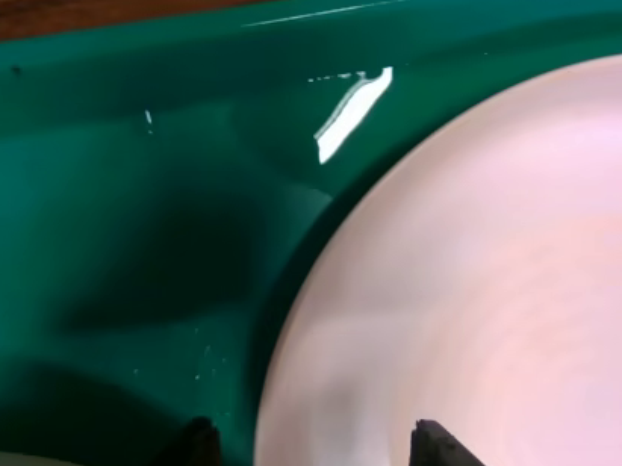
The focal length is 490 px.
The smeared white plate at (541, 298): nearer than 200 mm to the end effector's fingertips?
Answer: yes
